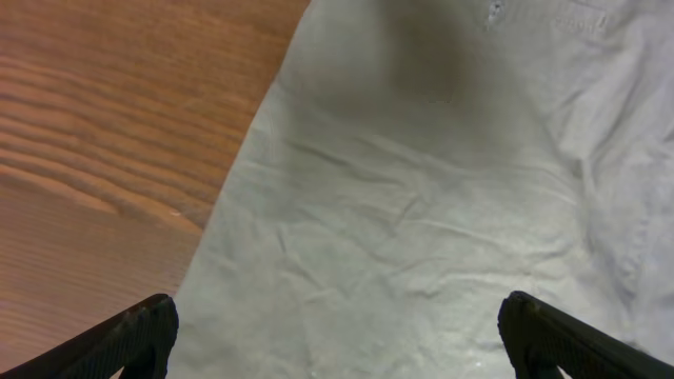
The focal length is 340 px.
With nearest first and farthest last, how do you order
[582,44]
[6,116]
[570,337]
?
1. [570,337]
2. [6,116]
3. [582,44]

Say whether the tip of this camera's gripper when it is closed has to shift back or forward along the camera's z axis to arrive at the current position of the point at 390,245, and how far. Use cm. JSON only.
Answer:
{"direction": "forward", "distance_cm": 13.2}

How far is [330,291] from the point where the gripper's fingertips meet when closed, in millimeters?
134

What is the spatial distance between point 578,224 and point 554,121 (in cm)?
7.3

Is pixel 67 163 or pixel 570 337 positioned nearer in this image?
pixel 570 337

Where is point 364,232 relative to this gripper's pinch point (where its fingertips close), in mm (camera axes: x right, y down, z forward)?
(17, -6, 132)

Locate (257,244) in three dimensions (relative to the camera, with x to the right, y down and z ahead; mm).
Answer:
(-54, 35, 223)

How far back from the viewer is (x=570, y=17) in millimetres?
238

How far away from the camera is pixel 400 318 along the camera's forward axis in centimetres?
22.6

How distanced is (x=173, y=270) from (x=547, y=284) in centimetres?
25.0

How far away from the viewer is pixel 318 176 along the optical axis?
227 millimetres

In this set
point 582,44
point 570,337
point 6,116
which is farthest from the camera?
point 582,44

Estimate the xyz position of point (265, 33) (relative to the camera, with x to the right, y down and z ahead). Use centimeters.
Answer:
(-5.0, -10.5, 22.8)

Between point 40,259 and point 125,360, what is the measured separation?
203mm

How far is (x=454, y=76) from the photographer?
233 mm

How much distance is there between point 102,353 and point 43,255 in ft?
0.681

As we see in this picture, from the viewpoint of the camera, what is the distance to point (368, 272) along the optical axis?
8.91 inches

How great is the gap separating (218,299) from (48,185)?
0.131 meters

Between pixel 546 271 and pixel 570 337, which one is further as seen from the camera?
pixel 546 271

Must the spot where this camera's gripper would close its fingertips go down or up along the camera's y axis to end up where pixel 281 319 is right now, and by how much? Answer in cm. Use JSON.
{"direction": "down", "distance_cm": 5.1}

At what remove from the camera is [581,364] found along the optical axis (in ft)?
0.215

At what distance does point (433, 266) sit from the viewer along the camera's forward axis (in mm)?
229

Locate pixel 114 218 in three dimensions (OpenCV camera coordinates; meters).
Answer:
(-0.146, 0.018, 0.219)

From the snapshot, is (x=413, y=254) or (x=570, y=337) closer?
(x=570, y=337)

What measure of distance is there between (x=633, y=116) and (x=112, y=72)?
35.8 centimetres

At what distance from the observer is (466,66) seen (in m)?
0.234

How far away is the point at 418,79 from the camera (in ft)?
0.761
